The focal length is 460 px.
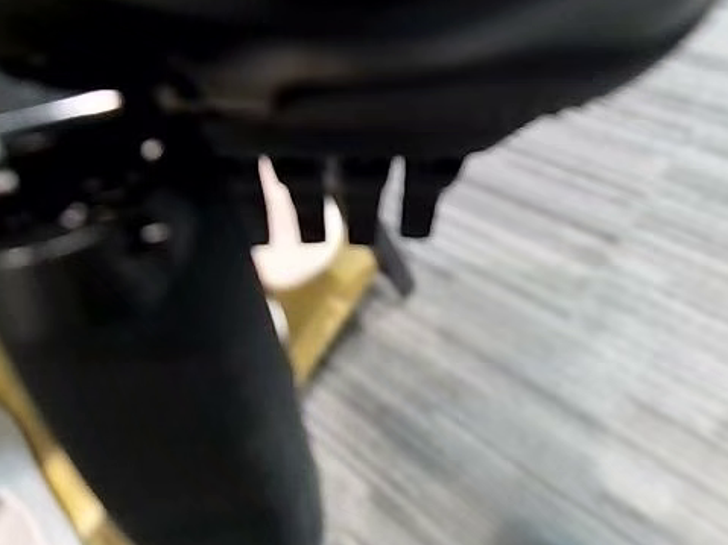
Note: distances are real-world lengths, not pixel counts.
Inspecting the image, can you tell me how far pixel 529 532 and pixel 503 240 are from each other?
13.07 inches

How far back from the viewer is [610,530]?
1.543 ft

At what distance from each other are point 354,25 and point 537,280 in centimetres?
56.4

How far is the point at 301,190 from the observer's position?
104 millimetres

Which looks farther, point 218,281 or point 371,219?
point 371,219

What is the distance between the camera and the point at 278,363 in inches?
2.61

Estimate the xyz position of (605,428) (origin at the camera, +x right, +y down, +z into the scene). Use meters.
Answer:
(0.259, 0.167, 0.498)

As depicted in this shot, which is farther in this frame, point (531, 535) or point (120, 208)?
point (531, 535)

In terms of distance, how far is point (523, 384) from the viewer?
0.537 m

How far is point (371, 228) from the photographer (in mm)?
156

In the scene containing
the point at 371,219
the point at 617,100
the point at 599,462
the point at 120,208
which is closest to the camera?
the point at 120,208

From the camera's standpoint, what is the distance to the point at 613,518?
47.2 centimetres

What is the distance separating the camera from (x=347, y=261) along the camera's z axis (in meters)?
0.527

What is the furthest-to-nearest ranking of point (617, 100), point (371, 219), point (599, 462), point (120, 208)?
point (617, 100)
point (599, 462)
point (371, 219)
point (120, 208)

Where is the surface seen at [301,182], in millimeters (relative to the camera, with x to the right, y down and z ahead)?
(-13, -19, 93)

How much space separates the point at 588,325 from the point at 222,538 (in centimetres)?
54.6

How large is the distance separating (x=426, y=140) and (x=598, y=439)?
0.532 metres

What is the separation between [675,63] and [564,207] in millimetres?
246

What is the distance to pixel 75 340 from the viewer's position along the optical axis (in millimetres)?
50

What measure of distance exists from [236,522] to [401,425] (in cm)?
53.4

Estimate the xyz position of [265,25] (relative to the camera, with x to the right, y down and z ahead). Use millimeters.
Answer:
(-10, -26, 47)

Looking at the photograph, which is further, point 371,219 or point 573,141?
point 573,141

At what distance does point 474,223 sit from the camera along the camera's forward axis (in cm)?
61.4
